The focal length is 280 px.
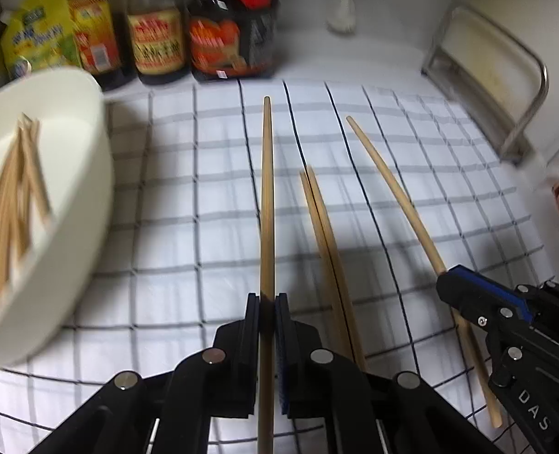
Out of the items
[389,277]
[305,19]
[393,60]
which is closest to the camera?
[389,277]

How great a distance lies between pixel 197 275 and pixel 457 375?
210 mm

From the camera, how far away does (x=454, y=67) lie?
1.279ft

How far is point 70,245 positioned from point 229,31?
0.238 metres

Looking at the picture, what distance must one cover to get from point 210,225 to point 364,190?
0.437 ft

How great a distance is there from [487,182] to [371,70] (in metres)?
0.239

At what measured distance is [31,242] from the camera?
5.76 inches

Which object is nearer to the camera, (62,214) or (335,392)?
(335,392)

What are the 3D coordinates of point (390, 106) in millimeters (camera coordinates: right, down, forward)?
(130, -141, 289)

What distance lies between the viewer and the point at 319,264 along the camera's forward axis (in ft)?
0.645

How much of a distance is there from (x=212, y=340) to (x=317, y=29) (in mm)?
404

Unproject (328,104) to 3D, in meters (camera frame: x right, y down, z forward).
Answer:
(0.052, -0.127, 0.270)

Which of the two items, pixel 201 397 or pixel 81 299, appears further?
pixel 81 299

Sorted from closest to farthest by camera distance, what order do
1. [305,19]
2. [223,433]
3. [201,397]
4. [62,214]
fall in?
[201,397] < [62,214] < [223,433] < [305,19]

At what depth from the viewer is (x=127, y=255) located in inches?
7.11

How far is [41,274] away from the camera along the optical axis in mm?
99

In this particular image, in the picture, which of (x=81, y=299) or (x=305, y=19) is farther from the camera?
(x=305, y=19)

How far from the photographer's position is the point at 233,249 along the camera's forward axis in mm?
194

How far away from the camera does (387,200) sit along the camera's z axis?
0.771ft

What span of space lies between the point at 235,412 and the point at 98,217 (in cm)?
14.8

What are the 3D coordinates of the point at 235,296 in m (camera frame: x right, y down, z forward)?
(-0.028, 0.045, 0.178)

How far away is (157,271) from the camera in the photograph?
0.585ft

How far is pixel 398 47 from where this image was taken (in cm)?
36.7
